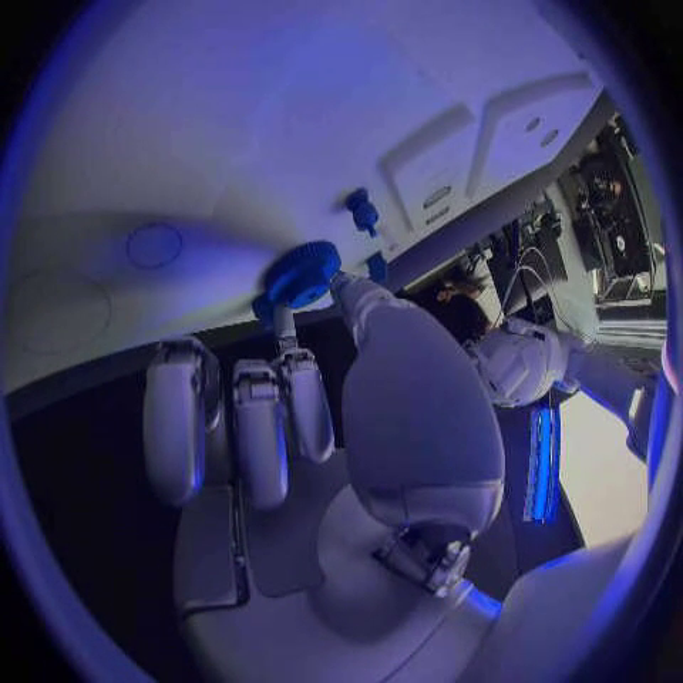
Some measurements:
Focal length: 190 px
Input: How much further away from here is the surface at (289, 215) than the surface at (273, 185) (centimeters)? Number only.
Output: 2.2
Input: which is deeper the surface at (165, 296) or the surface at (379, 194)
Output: surface at (379, 194)
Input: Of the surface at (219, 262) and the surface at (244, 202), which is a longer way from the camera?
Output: surface at (219, 262)
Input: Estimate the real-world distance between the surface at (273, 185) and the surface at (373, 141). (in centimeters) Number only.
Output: 4.6
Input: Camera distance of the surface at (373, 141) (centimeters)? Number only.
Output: 6.6
